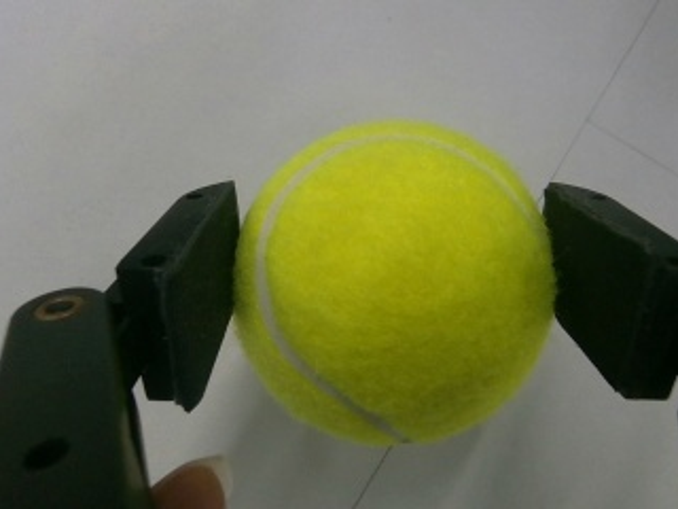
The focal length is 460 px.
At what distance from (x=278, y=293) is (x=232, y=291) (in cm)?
1.8

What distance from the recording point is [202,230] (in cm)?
8.7

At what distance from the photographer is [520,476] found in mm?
128

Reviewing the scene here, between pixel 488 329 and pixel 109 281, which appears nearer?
pixel 488 329

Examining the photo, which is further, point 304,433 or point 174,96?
point 174,96

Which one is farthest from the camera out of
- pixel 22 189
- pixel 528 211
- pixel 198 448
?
pixel 22 189

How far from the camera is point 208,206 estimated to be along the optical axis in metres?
0.09

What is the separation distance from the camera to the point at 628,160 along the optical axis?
0.529 feet

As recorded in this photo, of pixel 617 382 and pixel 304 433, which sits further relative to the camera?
pixel 304 433

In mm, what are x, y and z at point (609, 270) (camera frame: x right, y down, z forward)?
(50, 3, 83)

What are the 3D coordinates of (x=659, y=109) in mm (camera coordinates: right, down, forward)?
(123, -56, 169)

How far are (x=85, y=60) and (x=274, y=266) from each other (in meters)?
0.13

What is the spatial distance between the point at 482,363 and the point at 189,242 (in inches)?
2.31

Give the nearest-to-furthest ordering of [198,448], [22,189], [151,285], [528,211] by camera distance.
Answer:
[151,285], [528,211], [198,448], [22,189]

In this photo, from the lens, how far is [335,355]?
0.281 feet

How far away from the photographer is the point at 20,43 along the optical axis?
0.541 feet

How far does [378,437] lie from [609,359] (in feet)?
0.15

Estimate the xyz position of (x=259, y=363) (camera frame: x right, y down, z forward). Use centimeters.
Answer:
(-1.7, 2.3, 9.7)

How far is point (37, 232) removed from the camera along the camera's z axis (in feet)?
0.47

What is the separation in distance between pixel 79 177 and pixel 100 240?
2.4 centimetres

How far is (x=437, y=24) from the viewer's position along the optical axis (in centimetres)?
17.6

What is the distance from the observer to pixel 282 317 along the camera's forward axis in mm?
89
